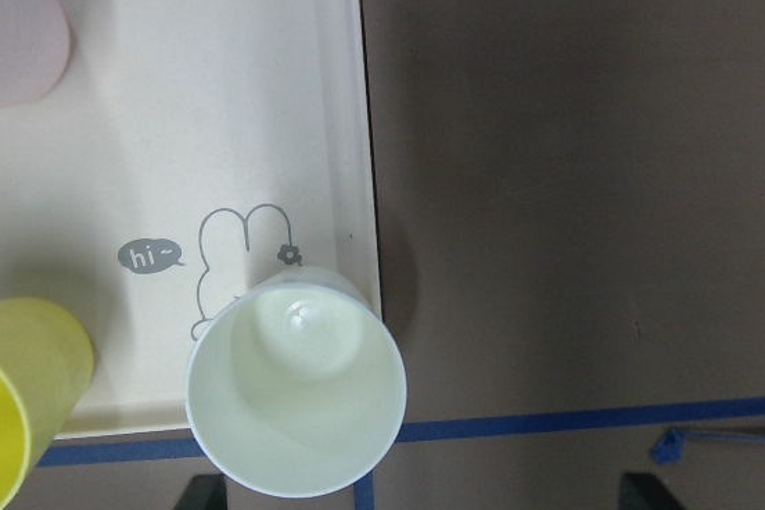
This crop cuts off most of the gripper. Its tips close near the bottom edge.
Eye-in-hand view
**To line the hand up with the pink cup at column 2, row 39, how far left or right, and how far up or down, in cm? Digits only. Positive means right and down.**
(-13.2, -12.0)

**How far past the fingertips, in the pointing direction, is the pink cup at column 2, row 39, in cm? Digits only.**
5.5

